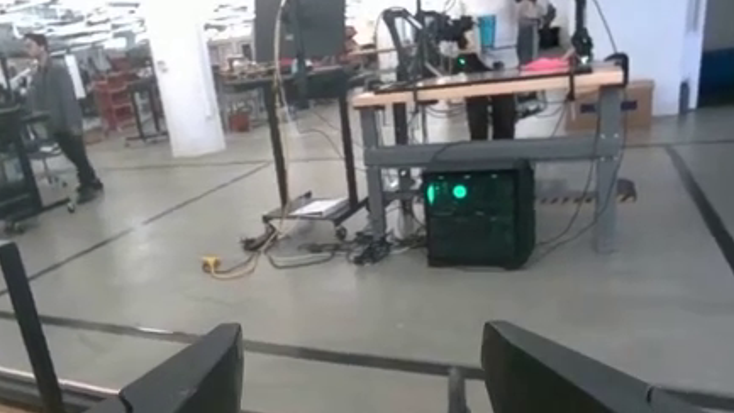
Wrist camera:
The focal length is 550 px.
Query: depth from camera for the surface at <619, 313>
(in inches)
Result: 87.6 inches
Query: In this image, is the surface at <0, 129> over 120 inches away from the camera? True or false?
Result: True
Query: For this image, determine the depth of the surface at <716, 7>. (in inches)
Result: 230.6 inches
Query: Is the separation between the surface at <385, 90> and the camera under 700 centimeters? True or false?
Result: True
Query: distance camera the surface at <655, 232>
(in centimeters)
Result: 297.4 centimeters
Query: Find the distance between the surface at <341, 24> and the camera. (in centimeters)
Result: 285.7 centimeters
